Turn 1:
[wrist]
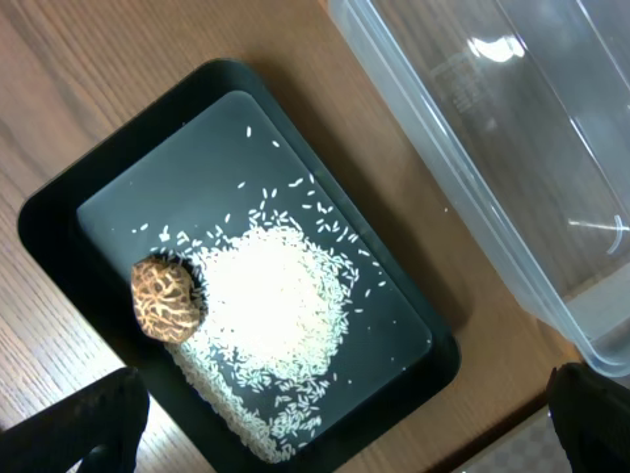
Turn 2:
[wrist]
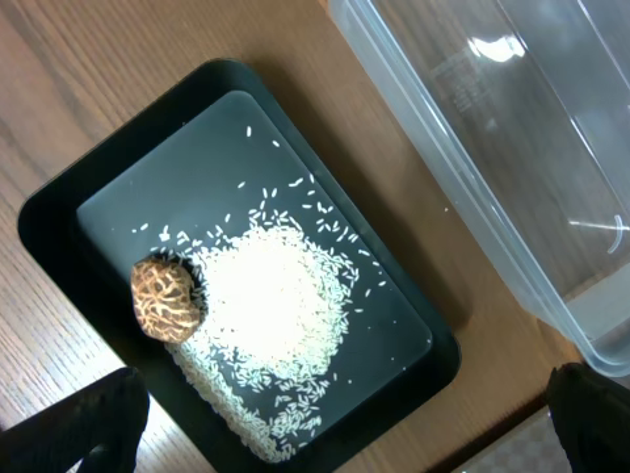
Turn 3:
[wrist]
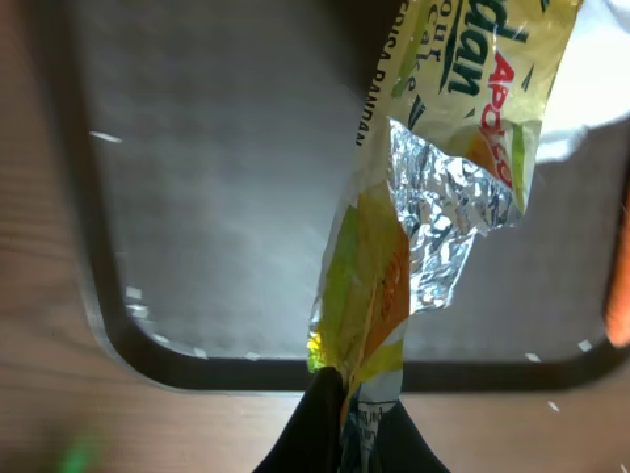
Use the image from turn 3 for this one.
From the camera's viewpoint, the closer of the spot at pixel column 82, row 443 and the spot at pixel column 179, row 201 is the spot at pixel column 179, row 201.
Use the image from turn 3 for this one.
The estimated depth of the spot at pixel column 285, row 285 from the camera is 23 cm.
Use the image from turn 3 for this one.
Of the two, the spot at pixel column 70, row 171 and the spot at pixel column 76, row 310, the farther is the spot at pixel column 76, row 310.
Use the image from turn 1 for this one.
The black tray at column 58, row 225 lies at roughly 32 cm from the camera.
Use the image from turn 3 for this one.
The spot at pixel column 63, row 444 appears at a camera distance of 28 cm.
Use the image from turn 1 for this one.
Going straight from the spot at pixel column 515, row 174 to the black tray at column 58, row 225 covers 34 cm.
